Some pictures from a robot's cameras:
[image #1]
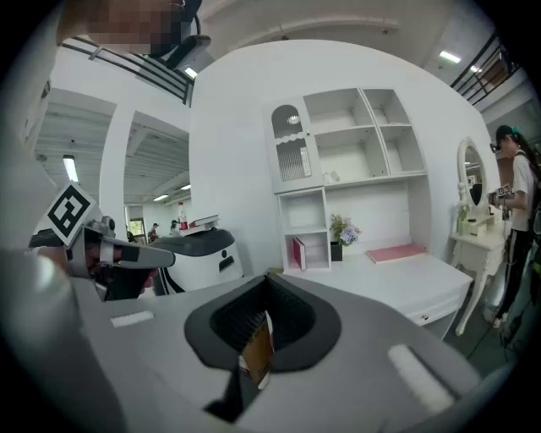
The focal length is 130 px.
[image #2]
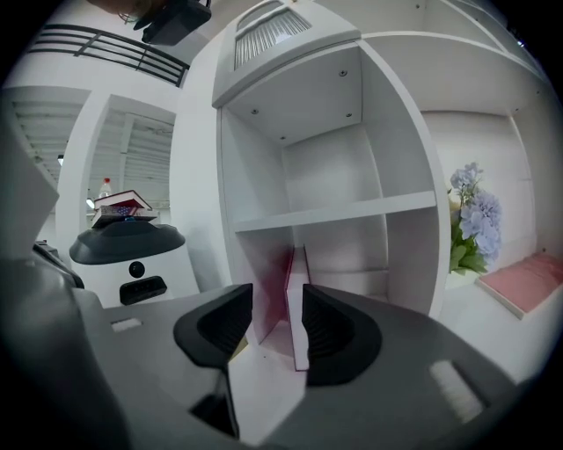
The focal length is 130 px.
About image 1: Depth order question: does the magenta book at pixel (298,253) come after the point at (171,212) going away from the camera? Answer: no
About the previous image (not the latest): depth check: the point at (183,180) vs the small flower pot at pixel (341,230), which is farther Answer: In terms of distance to the camera, between the point at (183,180) and the small flower pot at pixel (341,230) the larger belongs to the point at (183,180).
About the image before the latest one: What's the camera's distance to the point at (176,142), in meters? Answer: The camera's distance to the point at (176,142) comes out to 1.72 metres.
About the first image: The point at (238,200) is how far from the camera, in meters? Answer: The camera sees the point at (238,200) at a depth of 1.20 metres.
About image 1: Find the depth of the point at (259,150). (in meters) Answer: The z-distance from the camera to the point at (259,150) is 1.08 metres.
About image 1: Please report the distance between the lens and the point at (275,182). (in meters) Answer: The distance between the lens and the point at (275,182) is 0.80 metres.
